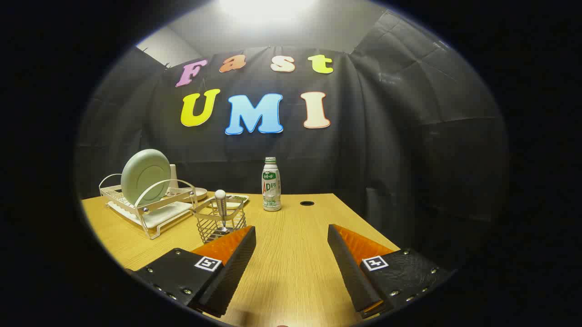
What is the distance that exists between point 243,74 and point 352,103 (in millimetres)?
798

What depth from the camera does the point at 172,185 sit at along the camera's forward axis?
572 mm

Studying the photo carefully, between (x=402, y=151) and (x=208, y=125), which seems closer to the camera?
(x=402, y=151)

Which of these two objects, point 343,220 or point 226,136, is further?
point 226,136

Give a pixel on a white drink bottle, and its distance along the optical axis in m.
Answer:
(271, 184), 0.474 m

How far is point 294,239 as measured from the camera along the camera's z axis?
300mm

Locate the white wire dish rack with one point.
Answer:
(152, 206)

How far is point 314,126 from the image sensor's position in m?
0.867

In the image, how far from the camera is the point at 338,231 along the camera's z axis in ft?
0.411

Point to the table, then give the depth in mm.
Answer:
[295,268], 194 mm

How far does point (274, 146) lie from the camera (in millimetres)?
858

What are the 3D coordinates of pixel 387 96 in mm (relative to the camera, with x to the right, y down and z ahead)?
(524, -472, 627)

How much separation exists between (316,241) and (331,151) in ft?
2.208

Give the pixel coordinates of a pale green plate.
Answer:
(144, 175)

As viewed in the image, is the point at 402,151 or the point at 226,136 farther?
the point at 226,136

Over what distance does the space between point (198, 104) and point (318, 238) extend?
1.104 meters

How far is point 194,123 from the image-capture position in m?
0.779

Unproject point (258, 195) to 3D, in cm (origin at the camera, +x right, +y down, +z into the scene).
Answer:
(-17.6, 14.9, 70.5)

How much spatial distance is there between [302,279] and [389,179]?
72.4cm

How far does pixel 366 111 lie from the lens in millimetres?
793

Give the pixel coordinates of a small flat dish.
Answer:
[236, 200]

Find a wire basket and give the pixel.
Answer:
[220,223]

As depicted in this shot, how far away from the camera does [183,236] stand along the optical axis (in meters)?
0.245
